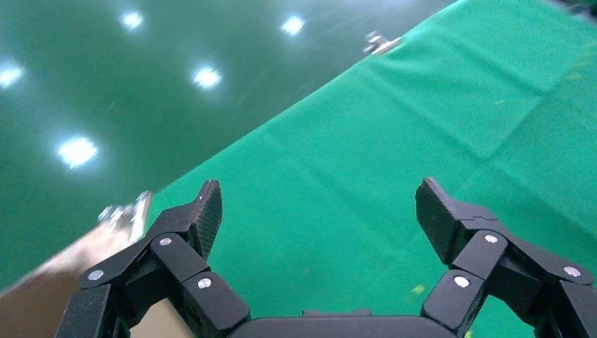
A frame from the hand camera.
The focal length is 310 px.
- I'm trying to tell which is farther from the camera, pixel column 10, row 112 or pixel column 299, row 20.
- pixel column 299, row 20
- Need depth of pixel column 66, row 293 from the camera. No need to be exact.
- about 41 cm
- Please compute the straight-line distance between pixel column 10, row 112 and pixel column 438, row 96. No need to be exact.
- about 82 cm
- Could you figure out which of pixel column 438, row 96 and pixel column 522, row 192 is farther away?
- pixel column 438, row 96
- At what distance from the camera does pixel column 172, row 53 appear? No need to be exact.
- about 64 cm
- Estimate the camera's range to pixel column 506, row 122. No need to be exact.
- about 62 cm
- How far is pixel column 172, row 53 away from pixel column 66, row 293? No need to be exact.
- about 48 cm
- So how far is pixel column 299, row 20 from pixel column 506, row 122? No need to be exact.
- about 51 cm
